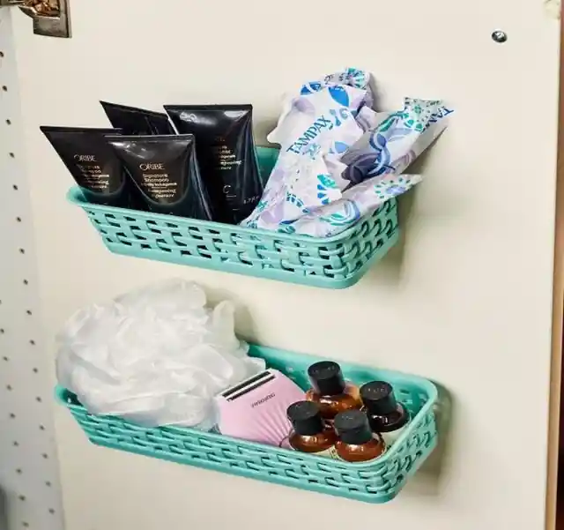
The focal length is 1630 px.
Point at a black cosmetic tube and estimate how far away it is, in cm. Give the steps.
Location: (224, 155)
Edge pixels: (204, 105), (247, 216)
Size in the image = sqrt((247 - 204)^2 + (216 - 105)^2) = 119 px
True size: about 6.9 cm
Distance = focal length * true size / size in the image = 1630 * 6.9 / 119 = 94.5 cm
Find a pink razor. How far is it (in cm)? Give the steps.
Location: (258, 407)
Edge pixels: (218, 428), (300, 388)
Size in the image = sqrt((300 - 218)^2 + (428 - 388)^2) = 91 px
True size: about 5.5 cm
Distance = focal length * true size / size in the image = 1630 * 5.5 / 91 = 98.5 cm
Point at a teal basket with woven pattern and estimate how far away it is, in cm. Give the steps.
Location: (278, 459)
Edge pixels: (85, 432), (436, 440)
Size in the image = sqrt((436 - 85)^2 + (440 - 432)^2) = 351 px
True size: about 21.2 cm
Distance = focal length * true size / size in the image = 1630 * 21.2 / 351 = 98.5 cm
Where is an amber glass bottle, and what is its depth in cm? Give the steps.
Location: (383, 410)
Edge pixels: (370, 383), (397, 438)
Size in the image = sqrt((397 - 370)^2 + (438 - 383)^2) = 61 px
True size: about 3.6 cm
Distance = focal length * true size / size in the image = 1630 * 3.6 / 61 = 96.2 cm
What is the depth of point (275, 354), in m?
1.042
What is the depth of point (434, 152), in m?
0.943
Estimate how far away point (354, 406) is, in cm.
97.4
